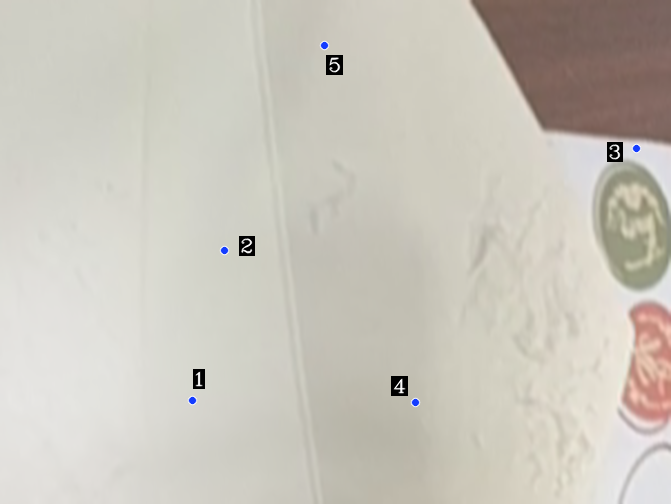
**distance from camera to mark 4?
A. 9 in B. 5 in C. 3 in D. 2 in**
B

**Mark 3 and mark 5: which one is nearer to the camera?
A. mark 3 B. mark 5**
B

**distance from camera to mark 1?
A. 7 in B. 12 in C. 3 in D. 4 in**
D

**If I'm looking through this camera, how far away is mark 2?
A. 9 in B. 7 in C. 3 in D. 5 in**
D

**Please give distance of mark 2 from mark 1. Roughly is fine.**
1 in

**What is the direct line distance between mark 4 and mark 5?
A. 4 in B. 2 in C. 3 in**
C

